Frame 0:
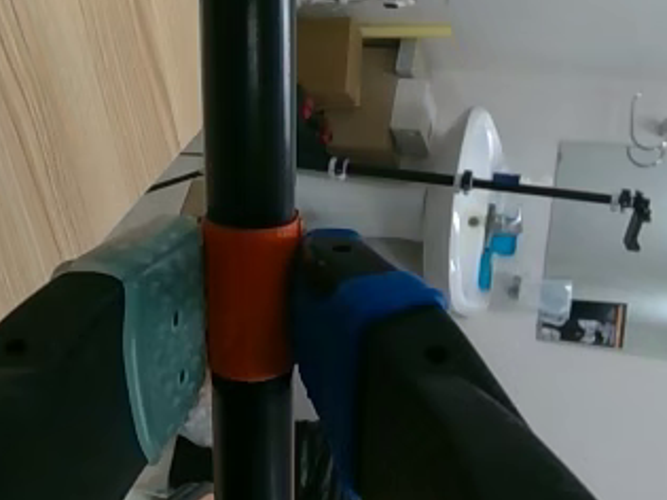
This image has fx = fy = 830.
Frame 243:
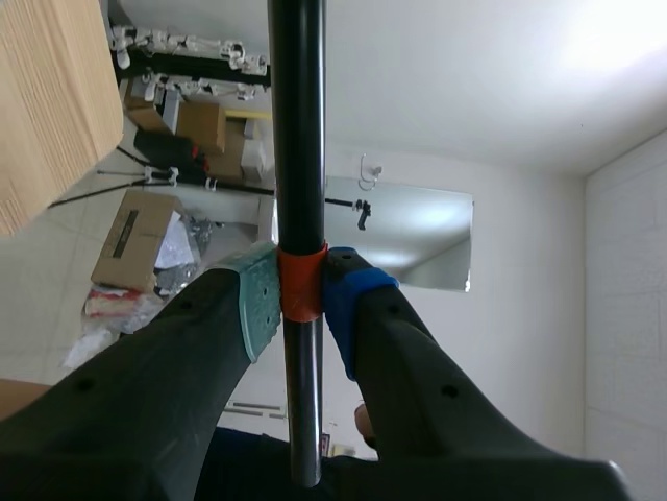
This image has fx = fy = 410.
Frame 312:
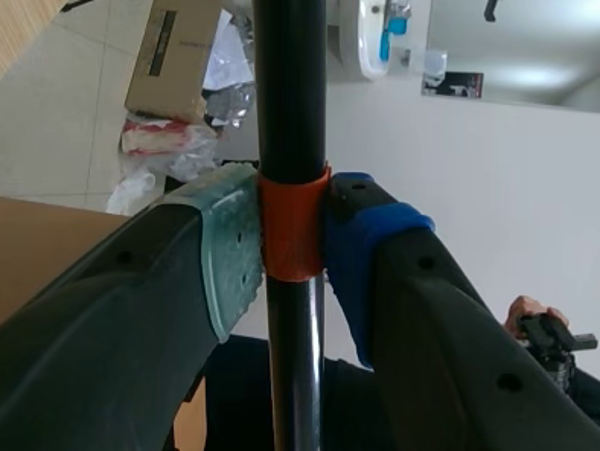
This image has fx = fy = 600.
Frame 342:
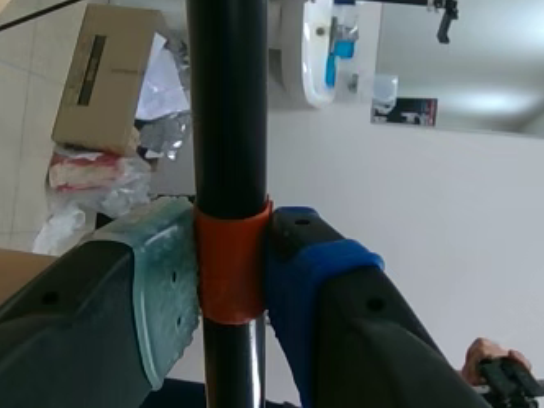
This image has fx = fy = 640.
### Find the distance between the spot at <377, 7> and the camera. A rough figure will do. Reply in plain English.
Around 242 cm.

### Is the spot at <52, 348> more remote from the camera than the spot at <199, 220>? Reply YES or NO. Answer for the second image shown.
NO

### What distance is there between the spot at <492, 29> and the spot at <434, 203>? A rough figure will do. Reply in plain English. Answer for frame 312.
Around 74 cm, point to point.

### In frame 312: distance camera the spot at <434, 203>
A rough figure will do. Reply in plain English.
Around 241 cm.

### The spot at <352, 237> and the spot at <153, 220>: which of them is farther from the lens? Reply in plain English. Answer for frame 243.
The spot at <352, 237>, I'd say.

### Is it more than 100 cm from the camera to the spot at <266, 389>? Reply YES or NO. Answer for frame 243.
YES

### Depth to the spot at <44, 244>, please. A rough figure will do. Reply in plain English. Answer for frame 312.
77 cm or so.

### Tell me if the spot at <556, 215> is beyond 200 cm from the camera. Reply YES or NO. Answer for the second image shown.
YES

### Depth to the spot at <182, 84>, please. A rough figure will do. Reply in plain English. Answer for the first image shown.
About 62 cm from the camera.

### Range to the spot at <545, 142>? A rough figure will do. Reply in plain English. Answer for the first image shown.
Close to 253 cm.

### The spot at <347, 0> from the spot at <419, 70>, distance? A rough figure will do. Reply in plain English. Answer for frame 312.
I'd say 45 cm.

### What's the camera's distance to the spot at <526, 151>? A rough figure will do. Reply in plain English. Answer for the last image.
Somewhere near 234 cm.

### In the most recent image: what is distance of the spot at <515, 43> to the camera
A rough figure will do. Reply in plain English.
The depth is 234 cm.

